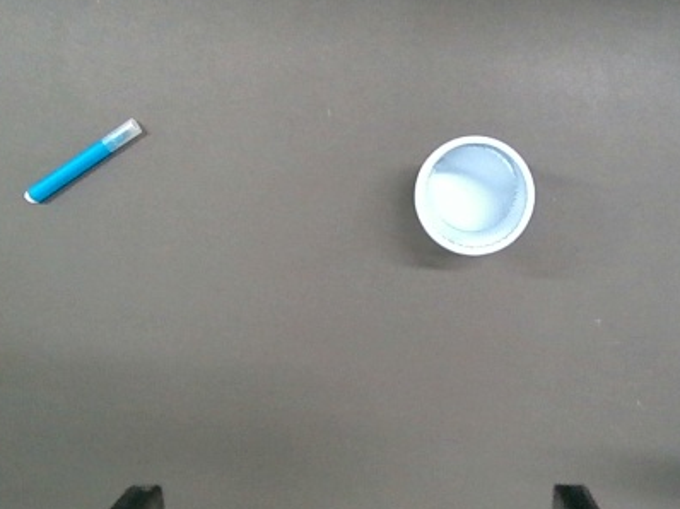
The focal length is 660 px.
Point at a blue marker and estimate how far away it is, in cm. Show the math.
Pixel: (98, 152)
Opposite edges: (27, 201), (138, 123)
Span in pixels = sqrt((138 - 27)^2 + (201 - 123)^2) = 136 px
Real span ≈ 13.6 cm
Depth = focal length * real span / span in pixels = 660 * 13.6 / 136 = 66.0 cm
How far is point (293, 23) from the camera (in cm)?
59.5
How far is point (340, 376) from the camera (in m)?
0.64
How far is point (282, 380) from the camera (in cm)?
64.5
